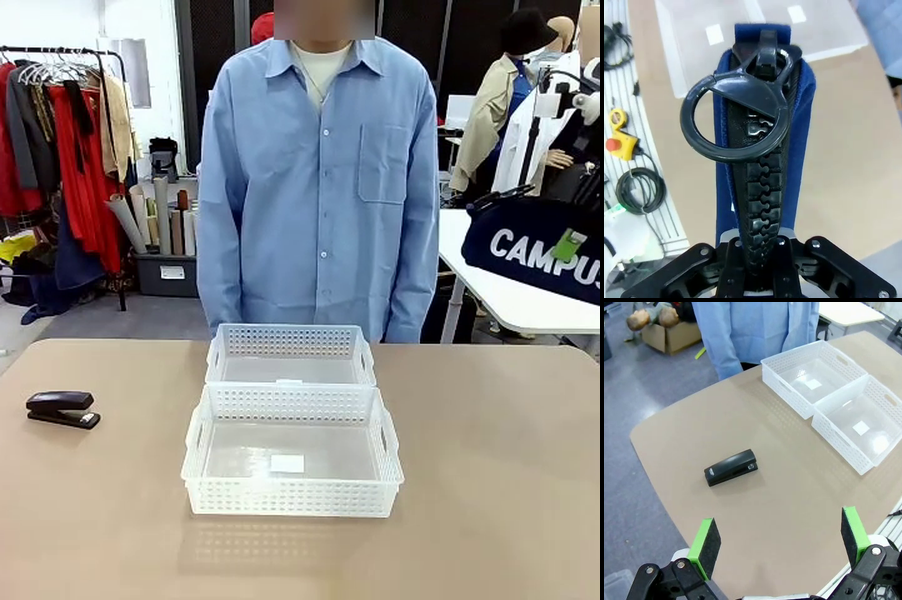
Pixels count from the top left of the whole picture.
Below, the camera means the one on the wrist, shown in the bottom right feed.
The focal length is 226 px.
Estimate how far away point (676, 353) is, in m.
2.161
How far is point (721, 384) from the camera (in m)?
0.659
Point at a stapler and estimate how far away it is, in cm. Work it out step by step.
Position in the image: (731, 467)
Edge pixels: (705, 477), (755, 458)
Apparent span = √((755 - 705)² + (477 - 458)²) = 53 px
Physical span ≈ 11.4 cm
Distance = focal length × physical span / apparent span = 226 × 11.4 / 53 = 48.6 cm
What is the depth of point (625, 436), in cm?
158.9
